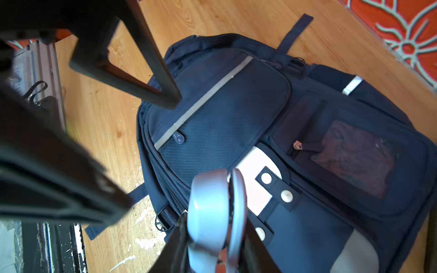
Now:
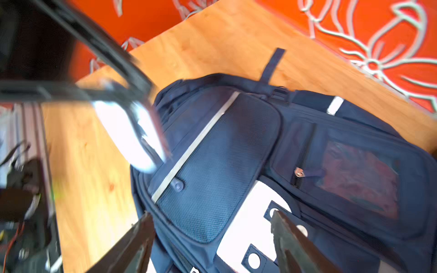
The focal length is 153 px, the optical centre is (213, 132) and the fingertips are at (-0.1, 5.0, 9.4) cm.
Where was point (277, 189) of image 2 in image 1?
[272, 157]
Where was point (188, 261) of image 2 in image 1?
[182, 204]
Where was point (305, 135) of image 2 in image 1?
[312, 110]
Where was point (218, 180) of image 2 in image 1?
[218, 140]
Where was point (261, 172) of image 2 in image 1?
[260, 139]
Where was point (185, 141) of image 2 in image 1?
[191, 98]
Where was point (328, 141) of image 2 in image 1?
[335, 120]
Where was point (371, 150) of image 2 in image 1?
[376, 135]
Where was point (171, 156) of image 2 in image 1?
[176, 111]
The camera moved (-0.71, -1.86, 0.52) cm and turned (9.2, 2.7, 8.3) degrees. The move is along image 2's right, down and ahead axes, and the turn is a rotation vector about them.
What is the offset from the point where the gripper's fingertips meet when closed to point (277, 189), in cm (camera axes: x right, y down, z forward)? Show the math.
Match in image 1: (272, 157)
Lens distortion: small, but non-square pixels can throw off triangulation
Depth: about 22.4 cm
Right of the camera: about 9.3 cm
Down from the camera: about 7.9 cm
From the fingertips = (right, down, depth) - fingertips = (9.3, 7.9, 22.4) - (-0.1, 5.0, 9.4) = (9.4, 2.9, 13.0) cm
Between the fingers? no
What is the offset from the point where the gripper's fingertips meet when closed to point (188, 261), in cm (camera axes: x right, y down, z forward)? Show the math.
Match in image 1: (182, 204)
Lens distortion: small, but non-square pixels can throw off triangulation
Depth: about 21.0 cm
Right of the camera: about -3.4 cm
Down from the camera: about 16.6 cm
From the fingertips = (right, down, depth) - fingertips = (-3.4, 16.6, 21.0) - (-0.1, 5.0, 9.4) = (-3.3, 11.6, 11.6) cm
Between the fingers? no
